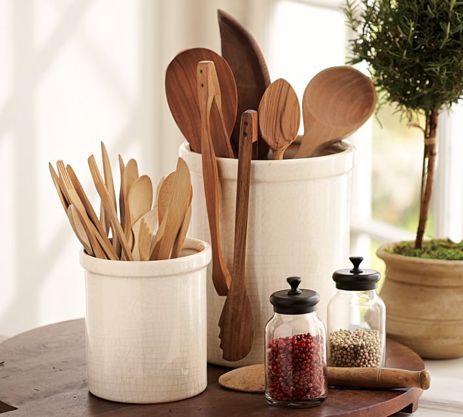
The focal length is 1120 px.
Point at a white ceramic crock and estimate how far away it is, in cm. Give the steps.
Position in the image: (278, 233)
Edge pixels: (219, 364), (346, 143)
Span in pixels = sqrt((346 - 219)**2 + (364 - 143)**2) = 255 px
Actual span ~ 32.0 cm
Depth = focal length * actual span / span in pixels = 1120 * 32.0 / 255 = 140.5 cm
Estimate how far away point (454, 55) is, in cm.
150.0
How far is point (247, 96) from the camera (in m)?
1.476
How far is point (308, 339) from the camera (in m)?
1.294
